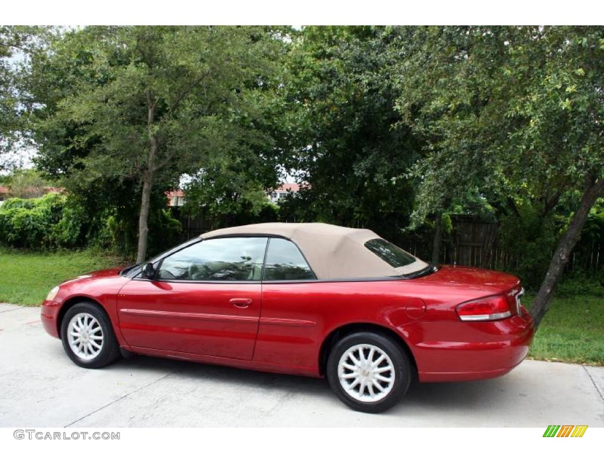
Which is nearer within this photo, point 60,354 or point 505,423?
point 505,423

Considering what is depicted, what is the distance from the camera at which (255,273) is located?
4676mm

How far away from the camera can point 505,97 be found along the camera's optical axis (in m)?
6.52

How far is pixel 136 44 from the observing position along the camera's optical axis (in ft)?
26.1

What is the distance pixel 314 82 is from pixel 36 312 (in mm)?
6618

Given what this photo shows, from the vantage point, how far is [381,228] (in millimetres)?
13008

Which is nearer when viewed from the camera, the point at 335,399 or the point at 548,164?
the point at 335,399

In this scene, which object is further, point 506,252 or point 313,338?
point 506,252

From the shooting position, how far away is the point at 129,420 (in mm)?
3973

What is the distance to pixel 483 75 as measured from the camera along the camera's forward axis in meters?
6.36

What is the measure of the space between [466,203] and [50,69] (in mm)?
8800

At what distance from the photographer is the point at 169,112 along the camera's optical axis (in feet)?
28.3

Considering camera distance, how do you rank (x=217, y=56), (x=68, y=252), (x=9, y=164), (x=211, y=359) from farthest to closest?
(x=68, y=252), (x=9, y=164), (x=217, y=56), (x=211, y=359)

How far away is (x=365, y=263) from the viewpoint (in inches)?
176

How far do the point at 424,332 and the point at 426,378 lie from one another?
0.37 metres

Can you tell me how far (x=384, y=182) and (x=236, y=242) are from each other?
590cm

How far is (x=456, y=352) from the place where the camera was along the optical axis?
3910 mm

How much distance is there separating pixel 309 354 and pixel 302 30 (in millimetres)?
11023

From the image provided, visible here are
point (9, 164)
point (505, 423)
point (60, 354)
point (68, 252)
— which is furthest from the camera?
point (68, 252)

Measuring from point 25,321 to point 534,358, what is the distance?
666 cm

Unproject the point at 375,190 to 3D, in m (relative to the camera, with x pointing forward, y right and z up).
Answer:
(12.12, 1.73, 0.84)

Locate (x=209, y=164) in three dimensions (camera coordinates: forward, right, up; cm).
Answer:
(888, -161, 107)

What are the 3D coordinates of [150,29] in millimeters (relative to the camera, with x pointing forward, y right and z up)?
(7918, -2334, 3034)
